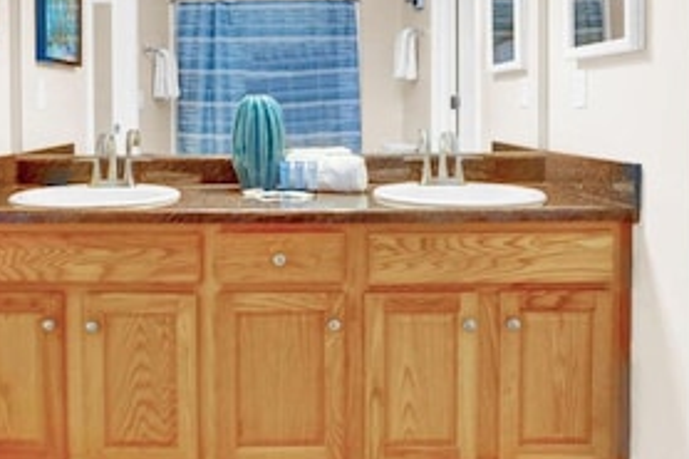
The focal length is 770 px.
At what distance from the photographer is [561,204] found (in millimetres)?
2128

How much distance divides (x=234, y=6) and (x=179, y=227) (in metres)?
0.86

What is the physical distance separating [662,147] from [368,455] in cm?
109

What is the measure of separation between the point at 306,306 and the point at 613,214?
2.74 feet

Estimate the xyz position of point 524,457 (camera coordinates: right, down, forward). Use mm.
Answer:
(470, 588, 2176)

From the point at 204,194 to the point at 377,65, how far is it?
740 mm

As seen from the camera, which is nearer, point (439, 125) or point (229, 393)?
point (229, 393)

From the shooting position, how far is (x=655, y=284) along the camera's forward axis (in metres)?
1.99

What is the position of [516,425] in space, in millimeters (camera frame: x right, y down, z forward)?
(451, 504, 2165)

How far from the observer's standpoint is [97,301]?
2.05 m

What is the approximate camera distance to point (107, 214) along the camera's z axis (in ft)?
6.61

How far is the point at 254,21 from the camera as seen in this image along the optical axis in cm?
249

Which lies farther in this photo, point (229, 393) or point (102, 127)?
point (102, 127)

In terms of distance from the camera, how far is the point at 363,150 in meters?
2.59

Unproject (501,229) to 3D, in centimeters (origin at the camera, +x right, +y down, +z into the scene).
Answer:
(41, -1, 207)

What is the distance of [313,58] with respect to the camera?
2541 mm

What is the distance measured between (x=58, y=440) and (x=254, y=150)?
978 mm

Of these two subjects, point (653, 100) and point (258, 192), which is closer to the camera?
point (653, 100)

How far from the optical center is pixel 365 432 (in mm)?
2143

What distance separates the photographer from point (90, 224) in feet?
6.62

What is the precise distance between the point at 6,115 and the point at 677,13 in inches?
77.9
